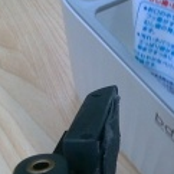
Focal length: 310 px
Query: How far apart are point (x=35, y=101) and the grey holder at (x=87, y=7) in real space, point to point, in mm?
Result: About 123 mm
Query: Figure out whether the grey holder at (x=87, y=7) or point (x=45, y=72) is nearer the camera.
Result: The grey holder at (x=87, y=7)
Query: Would you say point (x=125, y=140) or point (x=167, y=148) is farther from the camera?
Result: Point (x=125, y=140)
Query: Compare point (x=128, y=151) with point (x=35, y=101): which one is closer to the camera?
Result: Point (x=128, y=151)
Query: How far is point (x=45, y=72) to point (x=3, y=46), in mm?
Result: About 51 mm
Query: Find the difference in distance from the camera, point (x=3, y=46) versus point (x=155, y=50). I need it in mm.
Result: About 165 mm
